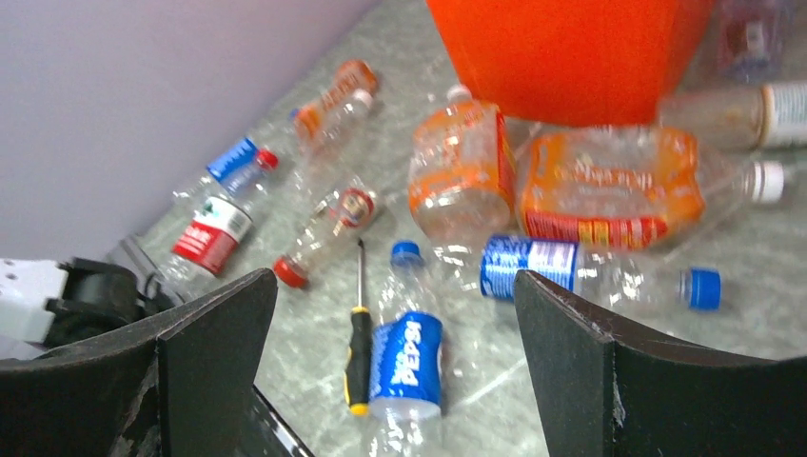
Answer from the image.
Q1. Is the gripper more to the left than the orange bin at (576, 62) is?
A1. yep

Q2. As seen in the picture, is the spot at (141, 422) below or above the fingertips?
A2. below

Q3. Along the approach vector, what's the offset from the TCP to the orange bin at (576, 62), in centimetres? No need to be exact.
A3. about 30 cm

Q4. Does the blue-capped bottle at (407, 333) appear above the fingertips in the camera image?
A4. nope

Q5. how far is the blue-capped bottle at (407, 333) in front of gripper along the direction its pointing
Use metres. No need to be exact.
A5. about 0.07 m

